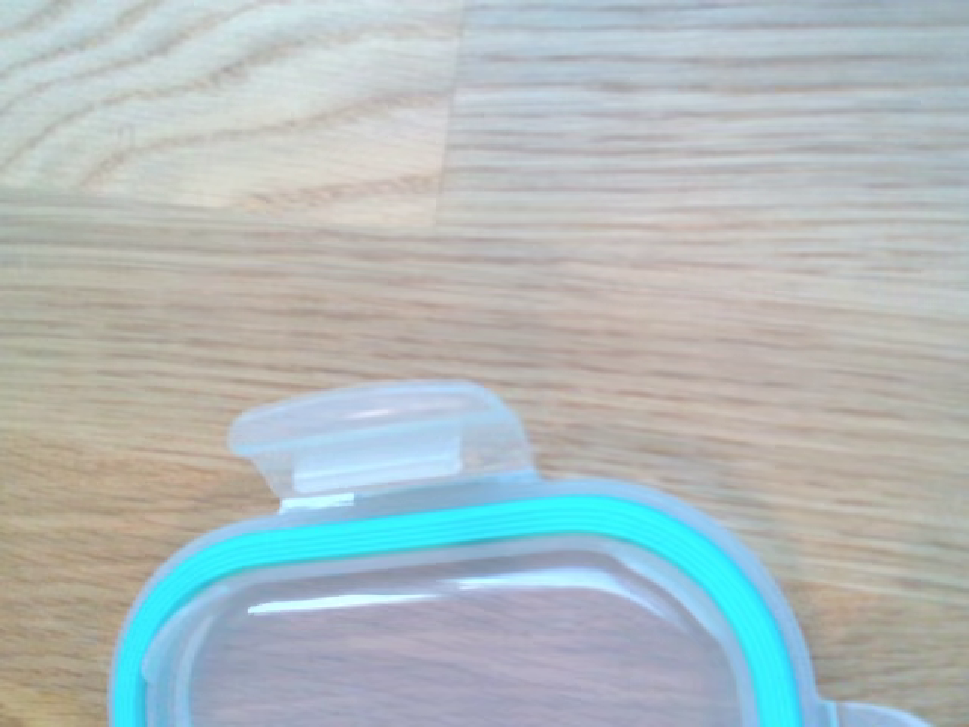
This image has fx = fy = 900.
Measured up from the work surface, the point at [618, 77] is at 0cm.
